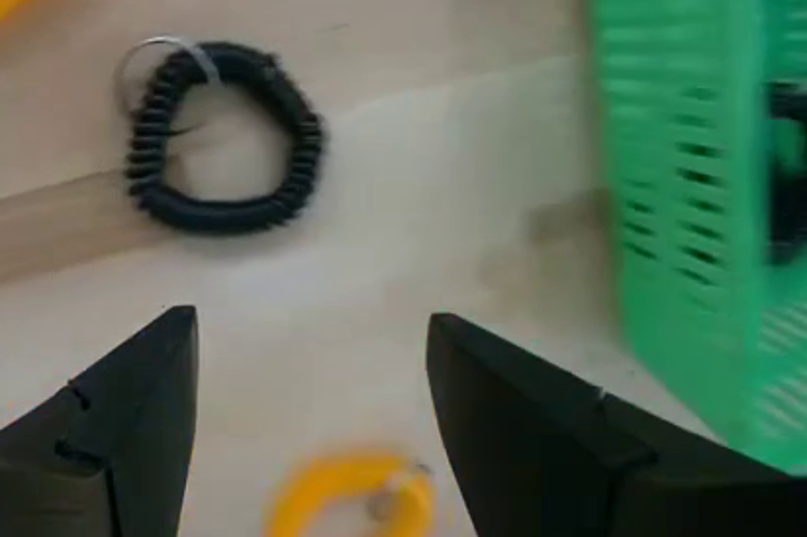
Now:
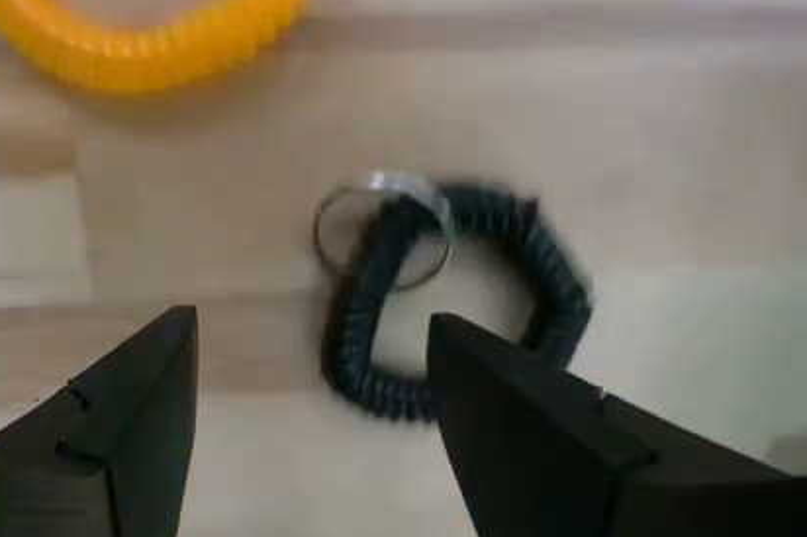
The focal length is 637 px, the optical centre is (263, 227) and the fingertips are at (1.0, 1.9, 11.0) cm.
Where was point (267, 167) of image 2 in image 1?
[74, 71]
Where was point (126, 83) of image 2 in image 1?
out of view
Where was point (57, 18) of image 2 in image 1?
out of view
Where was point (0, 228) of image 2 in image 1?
out of view
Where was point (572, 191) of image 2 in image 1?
[300, 44]
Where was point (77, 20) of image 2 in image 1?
out of view
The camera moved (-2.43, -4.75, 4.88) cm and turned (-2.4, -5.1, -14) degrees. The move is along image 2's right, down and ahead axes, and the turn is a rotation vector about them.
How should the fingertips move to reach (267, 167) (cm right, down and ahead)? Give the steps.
Same point in image 1: (74, 71)
Lens distortion: small
With the camera's turn undone = (74, 71) rotated by (2.4, 5.1, 14) degrees = (178, 12)
Shift in y = 12 - 167 = -155 px
Pixels from centre = 12 - 227 = -215 px
Depth = (focal length · move down - pixels from centre · move ahead) / shift = (637 · (-4.75) - (-215) · 4.88) / (-155) = (-3025.75 - (-1049.2)) / (-155) = -1976.55 / (-155) = 12.8 cm
Right of the camera = (x - centre x) · depth / focal length = (267 - 263) · 12.8 / 637 = 0.1 cm
Down from the camera = (y - centre y) · depth / focal length = (167 - 227) · 12.8 / 637 = -1.2 cm
From the fingertips = (right, down, depth) - fingertips = (0.1, -1.2, 12.8) - (1.0, 1.9, 11.0) = (-0.9, -3.1, 1.8) cm
Would the fingertips close on that exact spot? no
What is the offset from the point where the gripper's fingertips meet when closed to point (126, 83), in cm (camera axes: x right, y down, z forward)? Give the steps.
Same point in image 1: out of view, so can't triangulate
Estimated depth ≈ 11.4 cm
Right of the camera = (x - centre x) · depth / focal length = (126 - 263) · 11.4 / 637 = -2.5 cm
Down from the camera = (y - centre y) · depth / focal length = (83 - 227) · 11.4 / 637 = -2.6 cm
From the fingertips = (right, down, depth) - fingertips = (-2.5, -2.6, 11.4) - (1.0, 1.9, 11.0) = (-3.5, -4.5, 0.4) cm
Would the fingertips close on that exact spot? no
